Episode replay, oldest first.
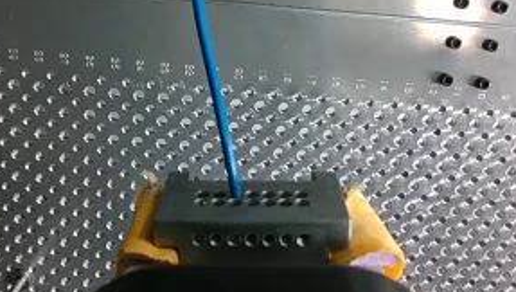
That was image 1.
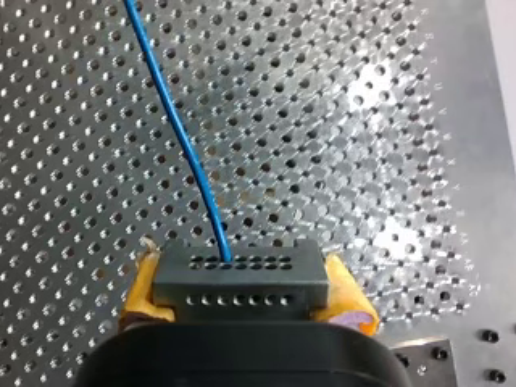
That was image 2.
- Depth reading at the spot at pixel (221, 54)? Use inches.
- 15.1 inches.
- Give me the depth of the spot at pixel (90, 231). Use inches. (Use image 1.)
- 18.9 inches.
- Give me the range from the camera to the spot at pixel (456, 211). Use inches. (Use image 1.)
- 19.1 inches.
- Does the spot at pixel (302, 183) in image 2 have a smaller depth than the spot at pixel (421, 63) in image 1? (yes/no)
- Yes.
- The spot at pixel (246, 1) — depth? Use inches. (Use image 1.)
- 16.5 inches.
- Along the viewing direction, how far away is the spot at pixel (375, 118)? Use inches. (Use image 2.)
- 15.2 inches.
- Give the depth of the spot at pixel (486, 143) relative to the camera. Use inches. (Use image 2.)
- 15.4 inches.
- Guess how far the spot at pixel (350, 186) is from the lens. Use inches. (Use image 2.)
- 15.0 inches.
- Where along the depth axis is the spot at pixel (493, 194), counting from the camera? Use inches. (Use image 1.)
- 18.9 inches.
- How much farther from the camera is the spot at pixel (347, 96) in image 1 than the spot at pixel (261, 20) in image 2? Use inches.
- 2.3 inches.
